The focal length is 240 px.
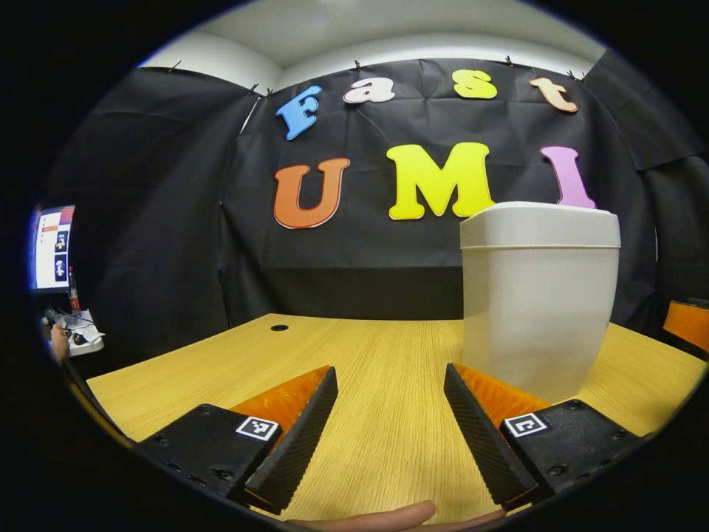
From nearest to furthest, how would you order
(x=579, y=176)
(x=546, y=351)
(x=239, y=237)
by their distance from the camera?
(x=546, y=351), (x=579, y=176), (x=239, y=237)

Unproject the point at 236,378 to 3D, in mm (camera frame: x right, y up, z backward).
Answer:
(-214, -213, -329)

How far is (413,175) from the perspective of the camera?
2.192 feet

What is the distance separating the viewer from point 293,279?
0.798 metres

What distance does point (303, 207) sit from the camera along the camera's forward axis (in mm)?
796

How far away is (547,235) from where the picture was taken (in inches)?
6.38

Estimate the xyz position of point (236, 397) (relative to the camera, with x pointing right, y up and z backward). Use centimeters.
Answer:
(-18.8, -21.6, -26.9)

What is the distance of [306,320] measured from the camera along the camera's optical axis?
2.354ft

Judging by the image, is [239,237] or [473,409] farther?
[239,237]

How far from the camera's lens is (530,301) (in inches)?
6.95

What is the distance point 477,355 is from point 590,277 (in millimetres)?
176

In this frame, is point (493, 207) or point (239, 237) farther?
point (239, 237)

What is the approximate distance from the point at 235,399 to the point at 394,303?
53.4 centimetres

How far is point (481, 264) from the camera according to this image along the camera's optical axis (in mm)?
236

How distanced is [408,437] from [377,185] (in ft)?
2.397

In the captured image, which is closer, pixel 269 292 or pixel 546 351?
pixel 546 351

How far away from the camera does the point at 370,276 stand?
713 millimetres

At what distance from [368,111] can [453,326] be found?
898mm

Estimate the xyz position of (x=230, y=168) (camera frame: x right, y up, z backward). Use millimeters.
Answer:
(-556, 471, -841)

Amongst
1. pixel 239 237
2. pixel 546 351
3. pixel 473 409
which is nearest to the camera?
pixel 473 409

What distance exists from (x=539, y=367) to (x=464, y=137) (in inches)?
30.36

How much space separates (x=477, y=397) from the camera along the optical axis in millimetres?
90

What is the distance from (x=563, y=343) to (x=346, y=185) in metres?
0.757
